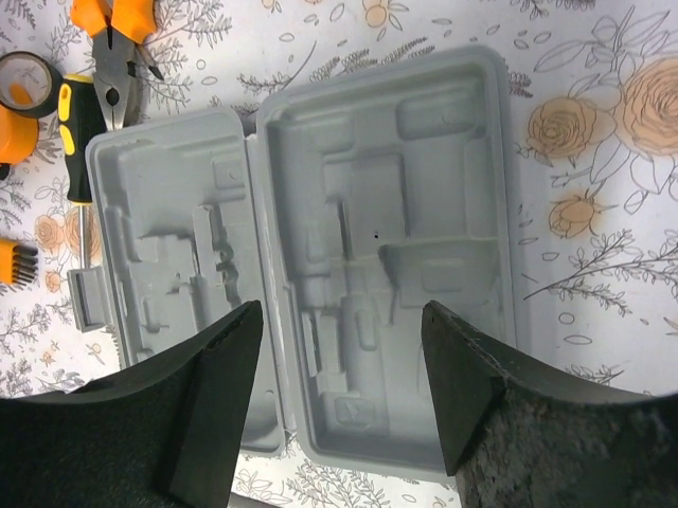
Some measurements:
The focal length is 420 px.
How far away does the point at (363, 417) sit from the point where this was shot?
roughly 23.5 centimetres

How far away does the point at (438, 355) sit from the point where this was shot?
roughly 12.4 centimetres

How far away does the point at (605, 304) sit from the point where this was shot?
roughly 18.6 centimetres

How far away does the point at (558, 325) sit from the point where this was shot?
roughly 19.5 centimetres

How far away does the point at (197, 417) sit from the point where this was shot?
roughly 8.5 centimetres

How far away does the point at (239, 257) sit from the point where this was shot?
roughly 24.4 centimetres

